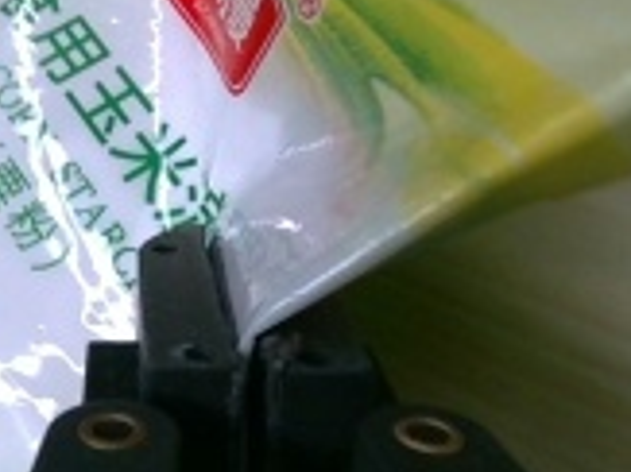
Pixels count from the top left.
closest to lens, the point at 149,400 or the point at 87,110 - the point at 149,400
the point at 284,222 depth value - 8.8 cm
farthest of the point at 71,79 and the point at 567,377 - the point at 567,377
the point at 214,288 z-depth - 8.6 cm
depth to the point at 156,63 - 10.4 cm
straight-line distance the point at 214,288 to the point at 156,63 - 3.4 cm
